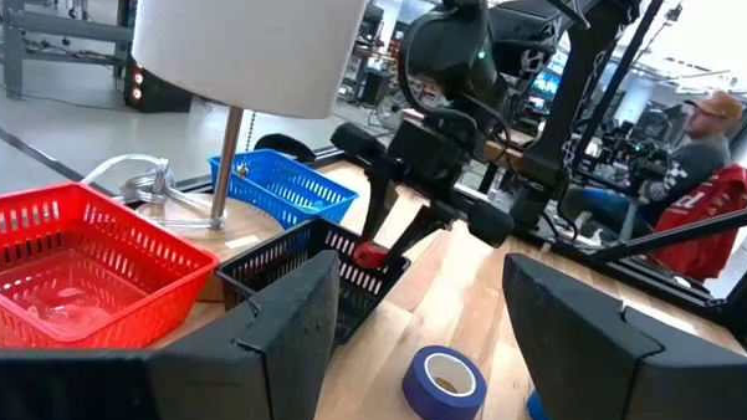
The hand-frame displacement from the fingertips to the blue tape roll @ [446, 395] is 3 cm right, 18 cm down and 14 cm forward.
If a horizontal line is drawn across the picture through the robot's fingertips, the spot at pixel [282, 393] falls below it.
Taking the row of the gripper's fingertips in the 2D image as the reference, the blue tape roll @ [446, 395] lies below it.
